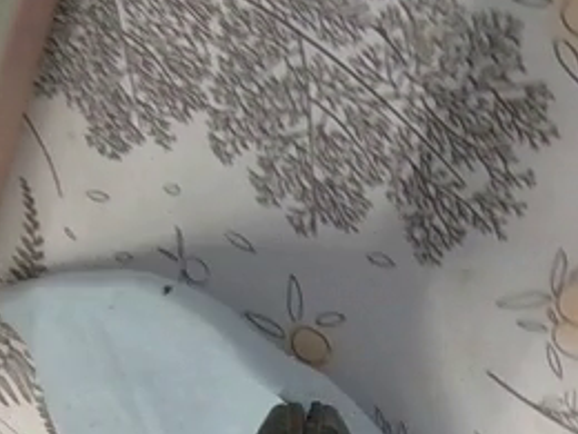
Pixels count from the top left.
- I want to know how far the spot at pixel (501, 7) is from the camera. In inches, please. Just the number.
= 6.0
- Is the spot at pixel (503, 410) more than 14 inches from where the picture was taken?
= no
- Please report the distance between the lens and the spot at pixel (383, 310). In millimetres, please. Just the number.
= 182
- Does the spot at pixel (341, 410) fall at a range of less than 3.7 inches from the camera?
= no
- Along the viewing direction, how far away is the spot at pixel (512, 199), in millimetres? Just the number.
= 162
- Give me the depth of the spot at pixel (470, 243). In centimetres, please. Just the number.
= 16.9
